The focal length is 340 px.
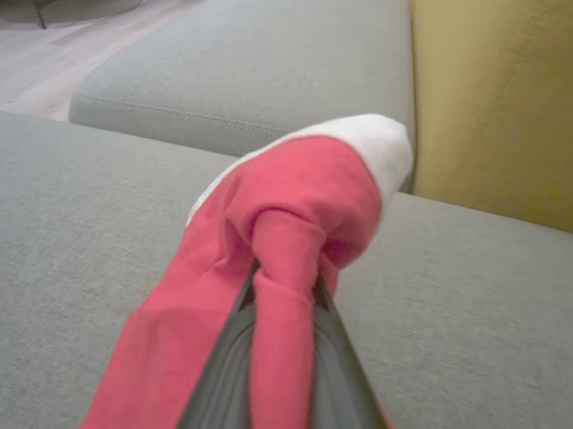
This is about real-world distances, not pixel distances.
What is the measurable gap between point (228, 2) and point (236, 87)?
1.430ft

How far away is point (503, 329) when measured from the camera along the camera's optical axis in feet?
0.70

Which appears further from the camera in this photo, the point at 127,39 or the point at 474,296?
the point at 127,39

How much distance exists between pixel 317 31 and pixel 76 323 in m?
0.67

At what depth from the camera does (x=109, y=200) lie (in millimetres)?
275

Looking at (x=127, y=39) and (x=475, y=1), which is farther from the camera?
(x=127, y=39)

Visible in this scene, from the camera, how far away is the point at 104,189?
28.6cm

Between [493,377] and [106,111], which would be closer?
[493,377]

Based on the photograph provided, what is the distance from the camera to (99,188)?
0.941 feet

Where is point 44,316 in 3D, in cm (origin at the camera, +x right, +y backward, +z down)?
(-14.5, -19.4, 6.1)

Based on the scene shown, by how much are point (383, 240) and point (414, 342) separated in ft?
0.28

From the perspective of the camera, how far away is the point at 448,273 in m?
0.25

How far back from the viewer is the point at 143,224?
0.843 feet

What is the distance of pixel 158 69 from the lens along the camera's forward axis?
1.758 ft

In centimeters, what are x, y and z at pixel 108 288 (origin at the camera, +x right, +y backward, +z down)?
(-11.4, -21.1, 4.8)

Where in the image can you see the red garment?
[313, 191]

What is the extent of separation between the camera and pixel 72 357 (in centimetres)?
17.8

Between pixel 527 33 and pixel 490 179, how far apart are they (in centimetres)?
15.0

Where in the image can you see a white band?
(383, 140)
